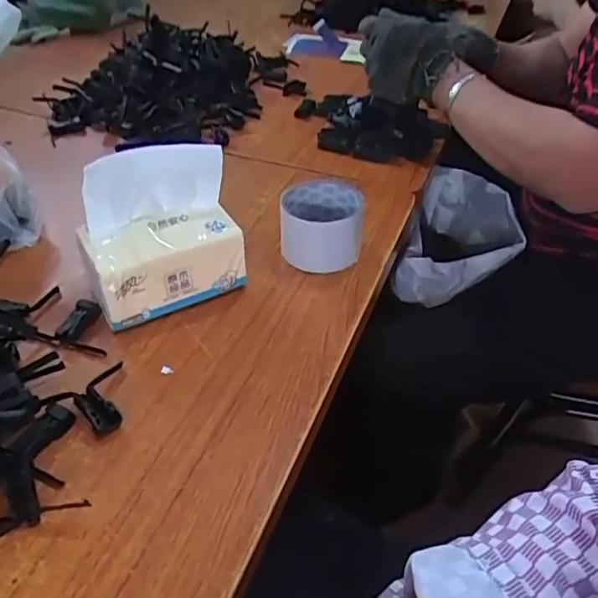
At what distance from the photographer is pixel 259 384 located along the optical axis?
0.464m

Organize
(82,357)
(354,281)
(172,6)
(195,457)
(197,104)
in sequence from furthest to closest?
(172,6) > (197,104) > (354,281) > (82,357) > (195,457)

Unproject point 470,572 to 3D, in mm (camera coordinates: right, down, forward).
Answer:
(97, 154, 315)

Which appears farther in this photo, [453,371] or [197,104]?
[197,104]

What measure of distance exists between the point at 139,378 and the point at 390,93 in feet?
1.723

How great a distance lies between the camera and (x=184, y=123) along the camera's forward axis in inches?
32.24

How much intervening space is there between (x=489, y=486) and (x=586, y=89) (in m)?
0.632

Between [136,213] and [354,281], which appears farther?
[354,281]

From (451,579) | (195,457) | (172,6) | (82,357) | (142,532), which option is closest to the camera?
(451,579)

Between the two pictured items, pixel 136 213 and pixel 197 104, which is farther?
pixel 197 104

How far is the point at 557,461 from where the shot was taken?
2.880 feet

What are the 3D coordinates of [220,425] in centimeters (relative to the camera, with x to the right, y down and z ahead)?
(-6.0, 9.8, 43.0)

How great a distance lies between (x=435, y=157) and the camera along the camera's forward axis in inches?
32.88

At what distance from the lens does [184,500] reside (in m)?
0.385

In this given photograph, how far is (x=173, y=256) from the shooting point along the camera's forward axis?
1.578 ft

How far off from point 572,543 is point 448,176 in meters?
0.738

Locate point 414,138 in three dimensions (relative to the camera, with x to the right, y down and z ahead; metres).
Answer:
(0.165, -0.228, 0.795)

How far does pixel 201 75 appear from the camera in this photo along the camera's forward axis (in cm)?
84.6

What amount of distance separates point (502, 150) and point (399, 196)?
140 mm

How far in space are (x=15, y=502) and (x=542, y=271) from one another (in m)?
0.634

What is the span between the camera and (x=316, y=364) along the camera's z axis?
478mm

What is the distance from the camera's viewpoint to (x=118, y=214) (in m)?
0.488

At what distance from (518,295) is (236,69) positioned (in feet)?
1.873
